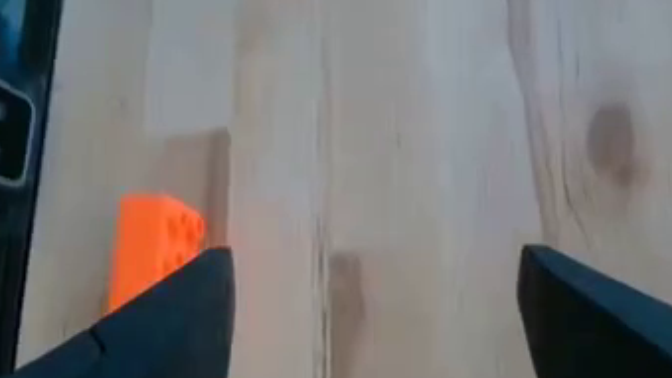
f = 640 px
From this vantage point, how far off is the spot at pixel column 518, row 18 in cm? 26.4 cm
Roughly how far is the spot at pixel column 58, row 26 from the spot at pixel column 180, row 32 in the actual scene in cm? 6.8 cm
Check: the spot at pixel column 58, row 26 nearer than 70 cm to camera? Yes
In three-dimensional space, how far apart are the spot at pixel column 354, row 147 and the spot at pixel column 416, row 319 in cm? 7.3 cm
